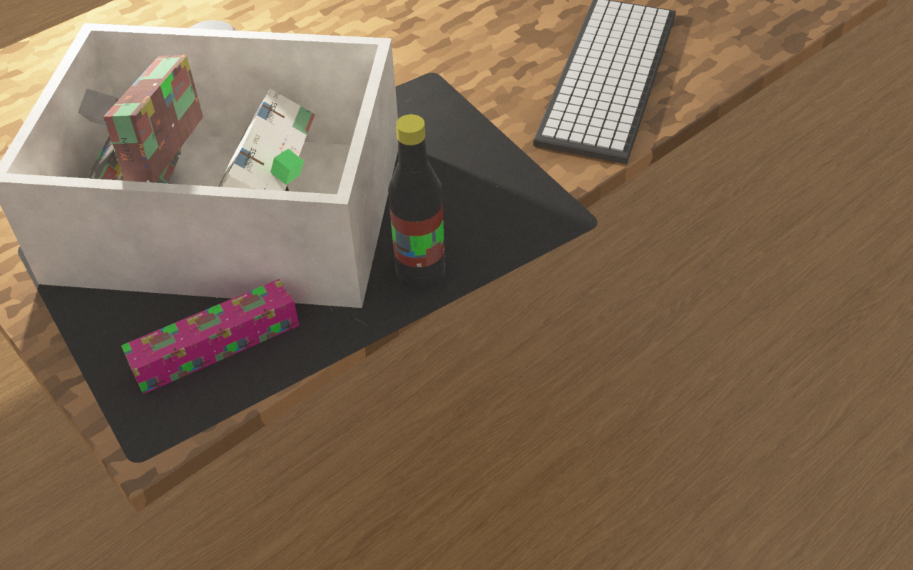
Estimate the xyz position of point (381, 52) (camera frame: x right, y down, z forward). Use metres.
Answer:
(-0.092, -0.287, 1.275)

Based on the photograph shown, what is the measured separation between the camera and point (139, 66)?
4.449 ft

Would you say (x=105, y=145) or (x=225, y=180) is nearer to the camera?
(x=225, y=180)

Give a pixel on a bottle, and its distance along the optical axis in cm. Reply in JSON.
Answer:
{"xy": [416, 210], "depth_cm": 114.2}

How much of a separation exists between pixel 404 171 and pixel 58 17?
2.394 metres

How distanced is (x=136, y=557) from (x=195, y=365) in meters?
0.922

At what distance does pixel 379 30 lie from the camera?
1599 millimetres

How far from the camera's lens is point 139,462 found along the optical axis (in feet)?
3.571

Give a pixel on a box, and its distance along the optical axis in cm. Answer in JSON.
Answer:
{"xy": [154, 118], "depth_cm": 115.2}

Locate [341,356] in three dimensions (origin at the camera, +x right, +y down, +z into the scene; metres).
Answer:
(-0.131, 0.082, 1.176)

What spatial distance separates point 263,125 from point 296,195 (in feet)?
0.624

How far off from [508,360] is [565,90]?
2.846ft

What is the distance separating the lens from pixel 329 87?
52.98 inches

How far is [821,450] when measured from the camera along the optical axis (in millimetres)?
2046

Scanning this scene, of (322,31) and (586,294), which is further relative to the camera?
(586,294)

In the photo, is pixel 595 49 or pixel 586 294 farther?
pixel 586 294

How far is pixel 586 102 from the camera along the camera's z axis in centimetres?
144.4

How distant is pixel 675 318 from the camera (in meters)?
2.280

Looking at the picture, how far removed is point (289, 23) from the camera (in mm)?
1618
